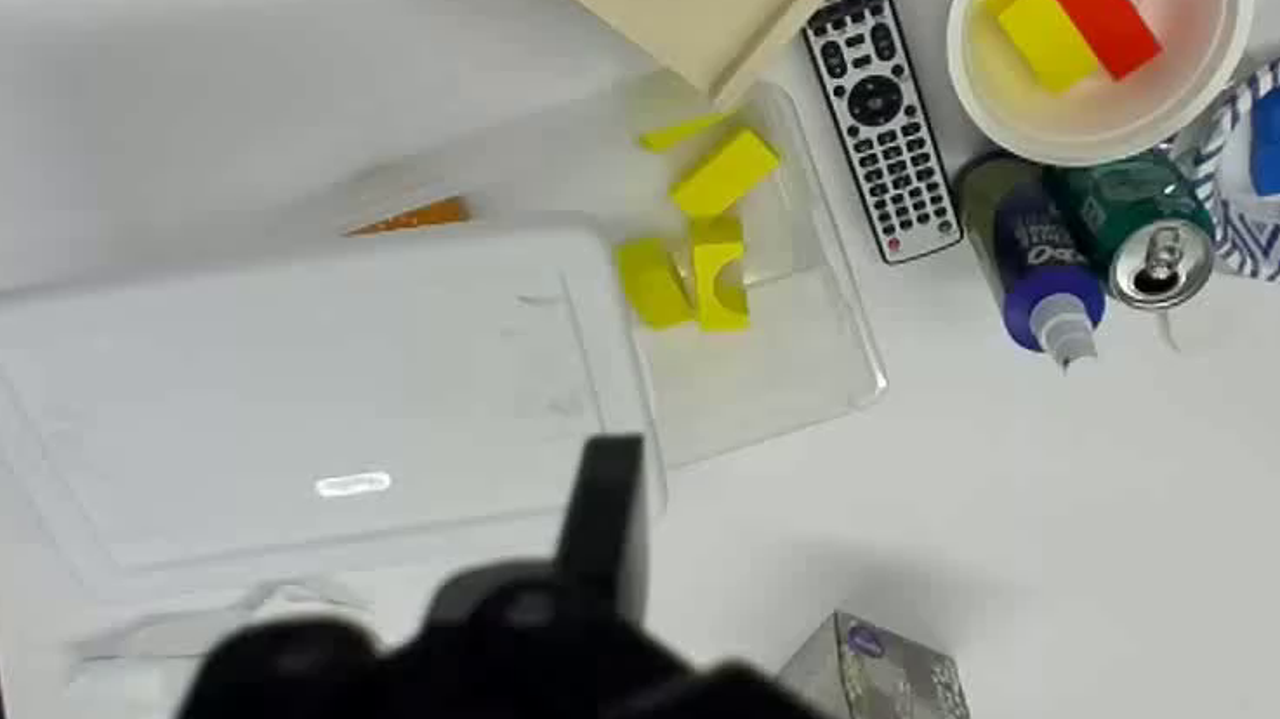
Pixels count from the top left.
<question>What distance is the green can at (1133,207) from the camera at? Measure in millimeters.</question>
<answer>I'd say 651 millimeters.</answer>
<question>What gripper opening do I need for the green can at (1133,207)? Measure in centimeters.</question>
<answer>I'd estimate 6.3 centimeters.</answer>
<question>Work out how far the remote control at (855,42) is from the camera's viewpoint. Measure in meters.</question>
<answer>0.674 meters, roughly.</answer>
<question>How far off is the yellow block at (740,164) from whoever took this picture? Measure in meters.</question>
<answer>Estimated at 0.706 meters.</answer>
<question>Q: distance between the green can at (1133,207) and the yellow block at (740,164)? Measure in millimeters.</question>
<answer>roughly 210 millimeters</answer>
